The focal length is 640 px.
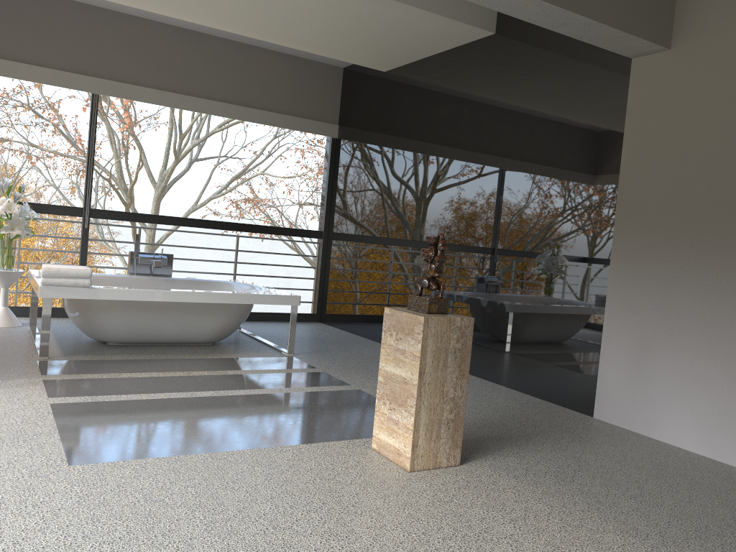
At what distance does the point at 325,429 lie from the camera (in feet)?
11.0

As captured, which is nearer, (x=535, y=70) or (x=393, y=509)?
(x=393, y=509)

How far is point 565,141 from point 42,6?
4817mm

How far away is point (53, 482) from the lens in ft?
7.80

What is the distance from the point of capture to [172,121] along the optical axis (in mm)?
19375

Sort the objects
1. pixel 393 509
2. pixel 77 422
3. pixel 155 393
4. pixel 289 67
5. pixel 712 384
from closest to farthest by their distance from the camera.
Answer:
pixel 393 509
pixel 77 422
pixel 712 384
pixel 155 393
pixel 289 67

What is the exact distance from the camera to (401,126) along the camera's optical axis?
6300 millimetres

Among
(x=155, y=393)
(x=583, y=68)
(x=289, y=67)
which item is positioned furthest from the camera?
(x=289, y=67)

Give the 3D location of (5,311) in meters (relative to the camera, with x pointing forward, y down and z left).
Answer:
(5.48, 0.36, 3.12)

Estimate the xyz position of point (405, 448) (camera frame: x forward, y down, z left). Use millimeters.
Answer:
(2857, 804, -169)

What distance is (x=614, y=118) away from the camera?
4.13 metres

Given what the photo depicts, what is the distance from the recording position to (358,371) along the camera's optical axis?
4.91m

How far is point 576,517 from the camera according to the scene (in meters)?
2.50

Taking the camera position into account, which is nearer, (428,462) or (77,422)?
(428,462)

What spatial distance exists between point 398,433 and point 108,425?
1412 millimetres

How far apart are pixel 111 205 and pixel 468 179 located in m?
4.69

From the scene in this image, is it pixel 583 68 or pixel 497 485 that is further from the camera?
pixel 583 68

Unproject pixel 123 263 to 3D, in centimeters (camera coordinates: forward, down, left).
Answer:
(1960, -19, 753)

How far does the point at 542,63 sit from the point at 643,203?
1428mm

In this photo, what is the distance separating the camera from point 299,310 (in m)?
9.41

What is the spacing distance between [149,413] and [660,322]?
2941mm

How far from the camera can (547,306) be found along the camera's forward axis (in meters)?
4.54

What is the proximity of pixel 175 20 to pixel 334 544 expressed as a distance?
18.5ft
